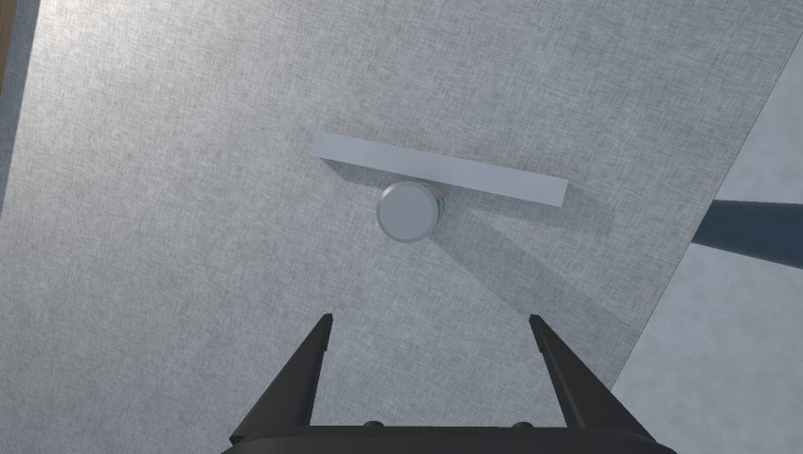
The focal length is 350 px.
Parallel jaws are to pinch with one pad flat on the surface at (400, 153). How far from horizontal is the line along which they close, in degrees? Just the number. 90
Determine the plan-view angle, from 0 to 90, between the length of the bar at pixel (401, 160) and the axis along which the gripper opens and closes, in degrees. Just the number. 12
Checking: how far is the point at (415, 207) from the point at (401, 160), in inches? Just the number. 4.9
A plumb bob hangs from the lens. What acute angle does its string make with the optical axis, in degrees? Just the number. 12
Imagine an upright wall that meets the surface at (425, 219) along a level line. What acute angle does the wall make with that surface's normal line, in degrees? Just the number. 1
